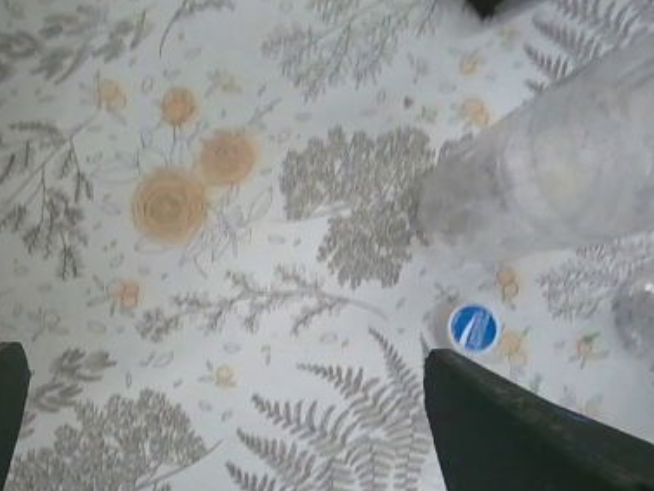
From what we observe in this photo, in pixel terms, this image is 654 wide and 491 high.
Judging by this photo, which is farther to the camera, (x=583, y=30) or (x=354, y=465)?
(x=583, y=30)

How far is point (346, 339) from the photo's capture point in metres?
0.366

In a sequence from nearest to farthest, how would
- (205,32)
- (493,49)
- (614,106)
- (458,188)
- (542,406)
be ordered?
(542,406)
(614,106)
(458,188)
(205,32)
(493,49)

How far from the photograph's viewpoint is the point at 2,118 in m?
0.345

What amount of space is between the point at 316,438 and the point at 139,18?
0.246 metres

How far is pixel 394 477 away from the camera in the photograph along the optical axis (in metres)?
0.361

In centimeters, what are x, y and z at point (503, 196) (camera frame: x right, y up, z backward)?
(7.0, 1.9, -28.8)

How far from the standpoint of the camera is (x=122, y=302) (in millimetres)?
345

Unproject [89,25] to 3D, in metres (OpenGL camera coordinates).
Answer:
(-0.129, 0.120, -0.361)

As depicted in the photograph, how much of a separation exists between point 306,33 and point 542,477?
32.7cm

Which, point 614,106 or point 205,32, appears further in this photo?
point 205,32

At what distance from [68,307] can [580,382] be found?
27.9 cm

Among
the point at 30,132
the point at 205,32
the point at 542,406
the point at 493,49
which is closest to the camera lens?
the point at 542,406

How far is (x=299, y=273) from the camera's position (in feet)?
1.201

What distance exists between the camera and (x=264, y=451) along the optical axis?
34.9cm

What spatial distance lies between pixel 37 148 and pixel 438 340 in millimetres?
238

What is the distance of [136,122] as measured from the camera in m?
0.359

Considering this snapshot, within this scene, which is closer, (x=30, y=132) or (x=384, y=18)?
(x=30, y=132)

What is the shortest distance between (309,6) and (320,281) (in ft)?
0.508

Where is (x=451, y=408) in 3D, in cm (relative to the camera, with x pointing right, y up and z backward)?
(2.4, -3.1, -13.4)

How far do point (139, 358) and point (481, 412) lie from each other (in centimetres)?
25.6

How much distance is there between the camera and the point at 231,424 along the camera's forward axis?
0.348m

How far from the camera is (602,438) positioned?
9.7 cm
